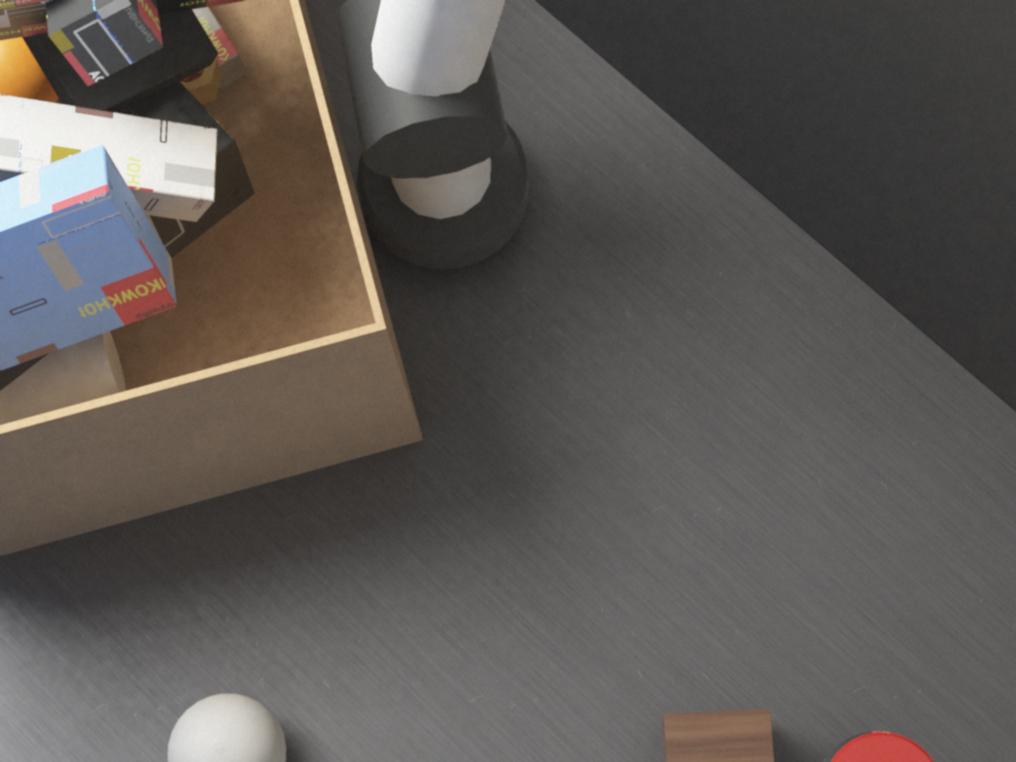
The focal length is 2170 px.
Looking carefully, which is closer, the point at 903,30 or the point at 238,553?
the point at 238,553

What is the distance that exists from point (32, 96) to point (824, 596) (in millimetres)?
568

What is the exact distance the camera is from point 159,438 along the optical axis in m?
1.17

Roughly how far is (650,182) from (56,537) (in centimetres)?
42.3

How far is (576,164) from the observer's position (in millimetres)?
1357

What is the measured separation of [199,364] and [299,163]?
0.470 ft

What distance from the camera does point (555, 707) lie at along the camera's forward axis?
1261 mm

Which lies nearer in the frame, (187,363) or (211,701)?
(211,701)

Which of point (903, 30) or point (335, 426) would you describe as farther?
point (903, 30)

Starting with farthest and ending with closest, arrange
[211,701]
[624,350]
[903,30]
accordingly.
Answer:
[903,30] > [624,350] > [211,701]

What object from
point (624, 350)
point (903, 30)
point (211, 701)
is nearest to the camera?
point (211, 701)

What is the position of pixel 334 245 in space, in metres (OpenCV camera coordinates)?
(-0.108, -0.084, 1.346)

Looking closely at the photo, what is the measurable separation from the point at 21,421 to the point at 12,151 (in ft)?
0.51

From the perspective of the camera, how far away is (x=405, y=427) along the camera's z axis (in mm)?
1276

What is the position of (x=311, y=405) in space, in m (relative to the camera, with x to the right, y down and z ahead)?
(-0.107, 0.013, 1.187)

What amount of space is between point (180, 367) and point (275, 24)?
235mm

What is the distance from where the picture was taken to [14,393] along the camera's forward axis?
4.153 ft

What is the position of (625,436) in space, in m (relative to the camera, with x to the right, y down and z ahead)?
(0.071, 0.033, 1.305)

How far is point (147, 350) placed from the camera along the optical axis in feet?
4.37

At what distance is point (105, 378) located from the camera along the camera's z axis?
1275 millimetres

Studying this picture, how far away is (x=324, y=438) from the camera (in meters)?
1.25

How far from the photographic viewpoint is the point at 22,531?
126.6cm

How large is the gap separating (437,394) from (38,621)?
27.4cm
